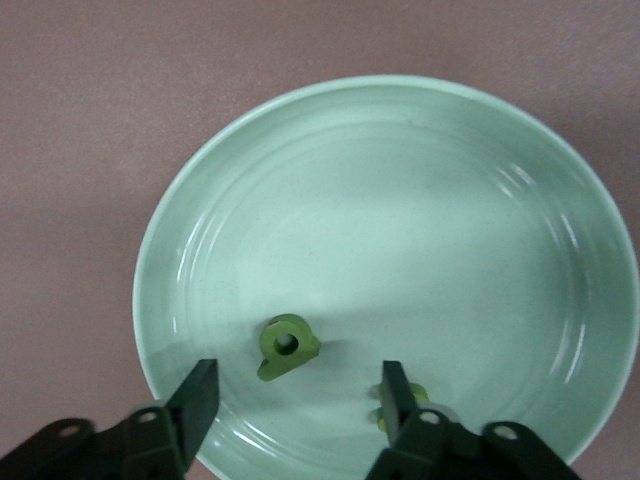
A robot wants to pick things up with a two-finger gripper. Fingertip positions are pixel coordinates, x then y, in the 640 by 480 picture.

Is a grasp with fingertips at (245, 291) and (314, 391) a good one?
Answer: Yes

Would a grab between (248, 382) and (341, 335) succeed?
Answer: Yes

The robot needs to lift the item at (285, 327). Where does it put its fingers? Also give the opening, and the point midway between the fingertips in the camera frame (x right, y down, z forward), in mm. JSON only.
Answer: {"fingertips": [[254, 303], [308, 379]], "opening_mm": 46, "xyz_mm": [-20, 46, 182]}

